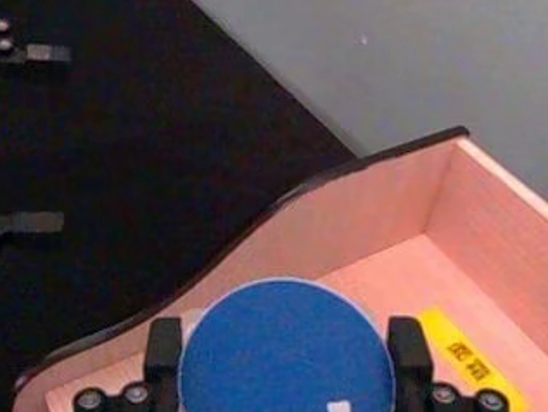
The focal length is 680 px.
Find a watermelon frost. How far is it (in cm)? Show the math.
Pixel: (286, 395)
Edge pixels: (180, 380), (393, 380)
Apparent span = 393 − 180 = 213 px
True span ≈ 4.7 cm
Distance from the camera = focal length × true span ÷ apparent span = 680 × 4.7 ÷ 213 = 15.0 cm
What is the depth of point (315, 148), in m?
0.484
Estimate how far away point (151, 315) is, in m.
0.234
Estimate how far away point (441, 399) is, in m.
0.139
